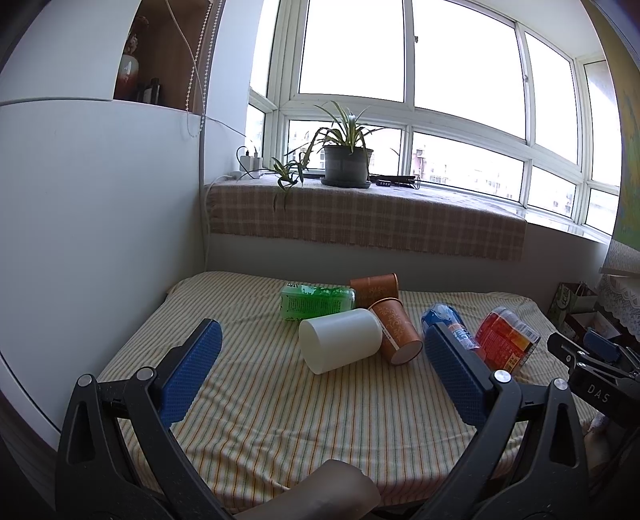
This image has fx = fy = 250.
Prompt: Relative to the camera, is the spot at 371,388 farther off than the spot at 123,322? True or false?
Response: False.

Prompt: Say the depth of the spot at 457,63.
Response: It's about 38.9 inches away.

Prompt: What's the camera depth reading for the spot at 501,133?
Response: Roughly 42.7 inches from the viewpoint.

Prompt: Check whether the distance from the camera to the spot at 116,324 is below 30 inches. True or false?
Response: True.

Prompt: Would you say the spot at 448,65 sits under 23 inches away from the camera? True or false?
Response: False.

